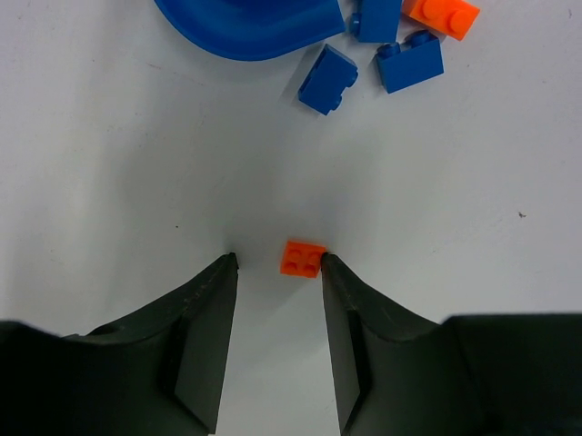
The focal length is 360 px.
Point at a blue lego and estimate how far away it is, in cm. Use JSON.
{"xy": [406, 64], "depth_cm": 9.6}
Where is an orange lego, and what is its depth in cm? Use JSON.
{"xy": [302, 258], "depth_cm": 14.5}
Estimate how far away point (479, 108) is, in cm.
10.9
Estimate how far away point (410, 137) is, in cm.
11.5
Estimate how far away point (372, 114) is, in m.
0.110
